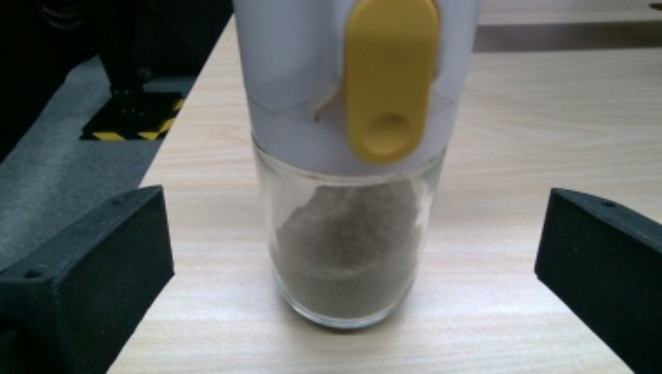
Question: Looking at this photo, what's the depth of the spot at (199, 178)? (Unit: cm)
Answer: 25.1 centimetres

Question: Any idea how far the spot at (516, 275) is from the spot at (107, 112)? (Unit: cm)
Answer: 151.7 centimetres

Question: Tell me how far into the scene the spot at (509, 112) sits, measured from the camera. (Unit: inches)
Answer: 13.0 inches

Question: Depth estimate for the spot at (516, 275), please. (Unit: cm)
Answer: 19.3 centimetres

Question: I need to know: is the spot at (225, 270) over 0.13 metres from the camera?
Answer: yes

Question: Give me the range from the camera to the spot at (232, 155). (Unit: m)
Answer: 0.272 metres

